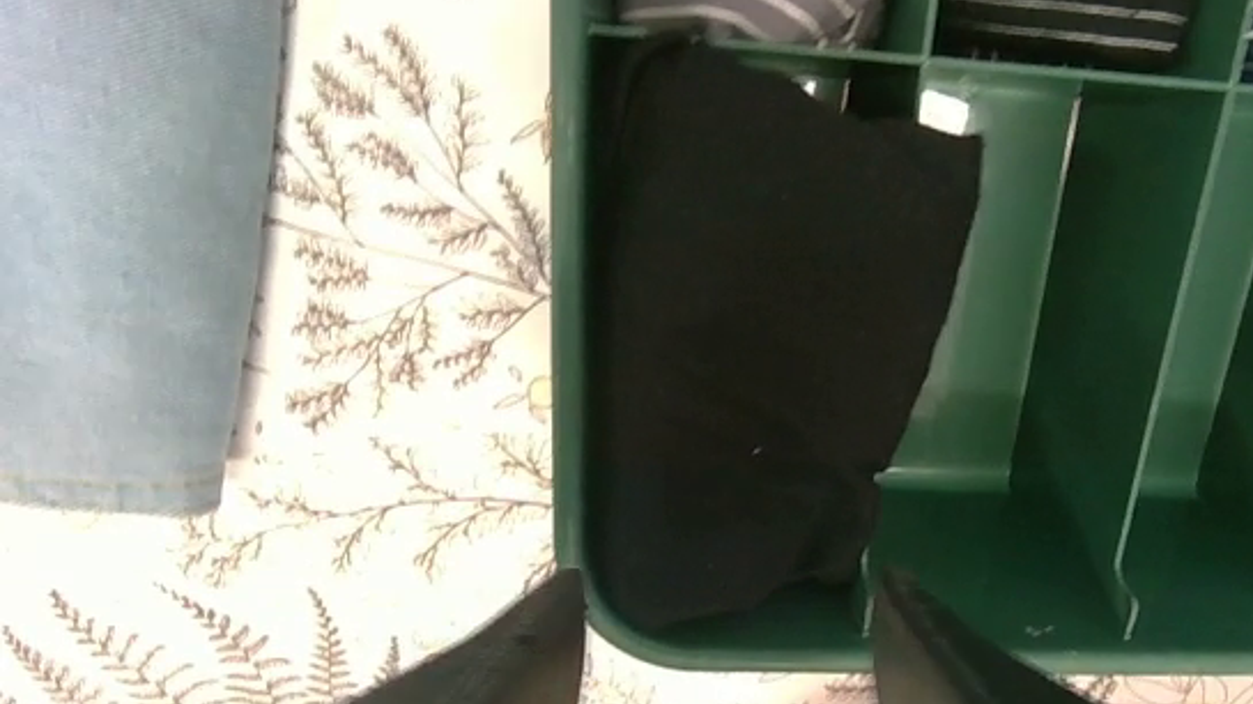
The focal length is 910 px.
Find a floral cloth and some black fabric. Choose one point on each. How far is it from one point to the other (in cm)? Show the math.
Floral cloth: pixel (385, 516), depth ≈ 25.7 cm
Black fabric: pixel (778, 247), depth ≈ 14.9 cm
Difference in the image plane ≈ 11.8 cm
Depth difference = 25.7 − 14.9 = 10.8 cm
Total distance = √(difference in the image plane² + depth difference²) = √(11.8² + 10.8²) = 16.0 cm
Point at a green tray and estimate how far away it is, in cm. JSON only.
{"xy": [1187, 447], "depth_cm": 26.8}
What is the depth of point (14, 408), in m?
0.200
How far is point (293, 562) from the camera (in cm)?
26.0
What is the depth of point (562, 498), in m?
0.168
